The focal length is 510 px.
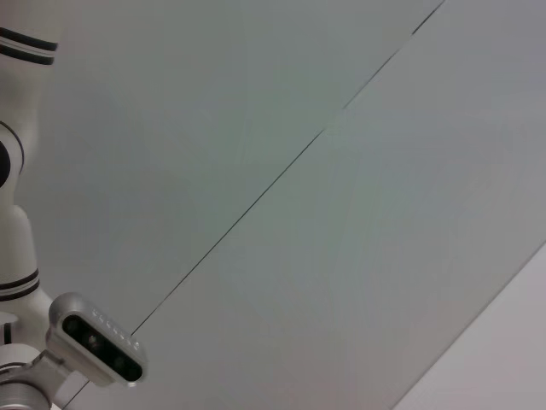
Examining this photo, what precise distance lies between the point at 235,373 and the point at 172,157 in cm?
34.5

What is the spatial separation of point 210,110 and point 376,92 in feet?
0.807

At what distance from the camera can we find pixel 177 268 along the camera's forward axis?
0.768 metres

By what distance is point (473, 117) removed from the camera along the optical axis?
0.791 m

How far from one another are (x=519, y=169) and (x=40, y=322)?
0.702m

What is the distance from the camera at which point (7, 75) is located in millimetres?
435

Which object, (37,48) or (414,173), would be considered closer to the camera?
(37,48)

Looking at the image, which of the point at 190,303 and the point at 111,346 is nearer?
the point at 111,346

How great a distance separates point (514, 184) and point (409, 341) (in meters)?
0.296

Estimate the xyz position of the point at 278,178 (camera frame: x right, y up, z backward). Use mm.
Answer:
(0, 41, -765)

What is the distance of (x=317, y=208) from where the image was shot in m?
0.780

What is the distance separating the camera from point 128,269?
2.496 feet

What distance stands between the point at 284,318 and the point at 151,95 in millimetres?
385

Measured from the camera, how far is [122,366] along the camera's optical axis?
0.431 m

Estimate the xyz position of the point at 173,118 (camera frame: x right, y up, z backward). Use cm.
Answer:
(-14.9, 12.5, -73.5)

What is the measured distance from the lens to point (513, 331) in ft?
2.589

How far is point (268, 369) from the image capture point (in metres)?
0.808

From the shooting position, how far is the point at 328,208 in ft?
2.566

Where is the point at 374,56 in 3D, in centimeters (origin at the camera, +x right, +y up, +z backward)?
(13.9, 21.8, -75.8)

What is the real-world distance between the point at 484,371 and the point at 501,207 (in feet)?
0.828

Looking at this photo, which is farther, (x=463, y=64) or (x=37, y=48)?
(x=463, y=64)
